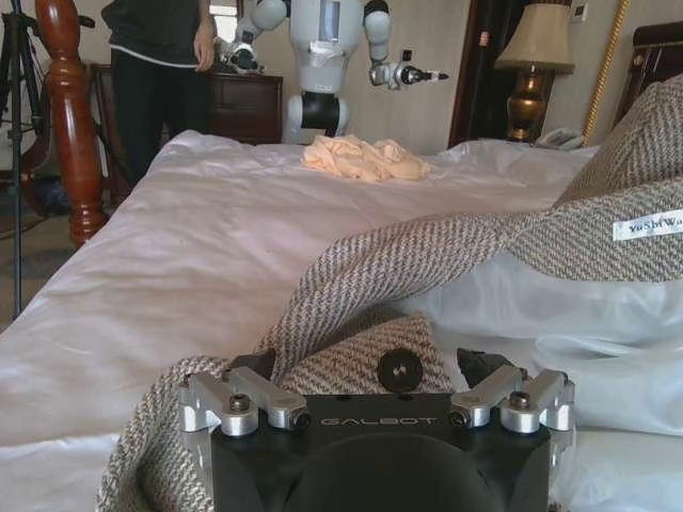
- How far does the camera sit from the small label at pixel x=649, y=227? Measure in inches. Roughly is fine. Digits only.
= 10
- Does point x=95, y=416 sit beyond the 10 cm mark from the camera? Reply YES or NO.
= YES.
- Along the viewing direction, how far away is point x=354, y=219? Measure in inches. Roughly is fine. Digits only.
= 28
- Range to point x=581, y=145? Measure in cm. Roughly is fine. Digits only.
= 227
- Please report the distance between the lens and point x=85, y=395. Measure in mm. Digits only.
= 293
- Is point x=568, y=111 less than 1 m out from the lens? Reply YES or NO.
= NO.
